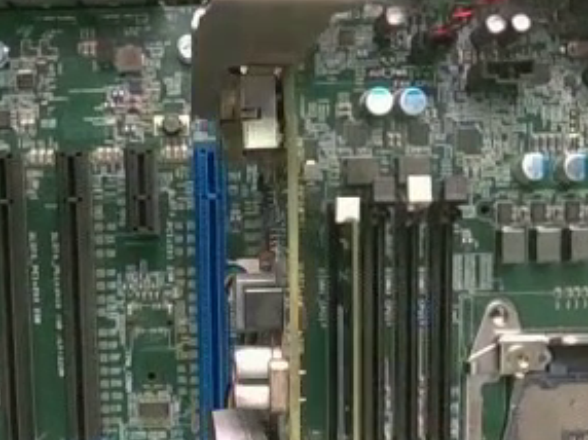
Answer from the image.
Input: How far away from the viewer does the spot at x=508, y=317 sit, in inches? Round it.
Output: 10 inches
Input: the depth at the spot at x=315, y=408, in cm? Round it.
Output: 25 centimetres
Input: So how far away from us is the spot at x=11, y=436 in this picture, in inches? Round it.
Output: 9 inches
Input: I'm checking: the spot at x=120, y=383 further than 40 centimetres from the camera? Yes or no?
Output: no
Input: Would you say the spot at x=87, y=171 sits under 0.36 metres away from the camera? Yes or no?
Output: yes
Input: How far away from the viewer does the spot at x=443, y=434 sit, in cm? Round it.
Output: 25 centimetres
